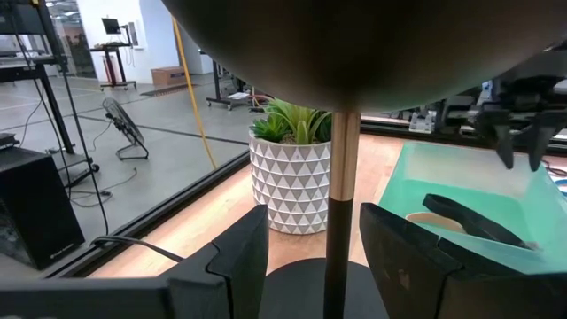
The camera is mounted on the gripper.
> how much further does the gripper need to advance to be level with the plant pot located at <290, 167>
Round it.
Around 9 in forward.
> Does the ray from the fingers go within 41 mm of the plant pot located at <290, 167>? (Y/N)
N.
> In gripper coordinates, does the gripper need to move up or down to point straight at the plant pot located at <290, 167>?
It's down.
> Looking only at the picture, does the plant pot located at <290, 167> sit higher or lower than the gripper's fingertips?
In the picture, the plant pot located at <290, 167> appears higher than the gripper's fingertips.
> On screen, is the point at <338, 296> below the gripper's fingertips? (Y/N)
Y.
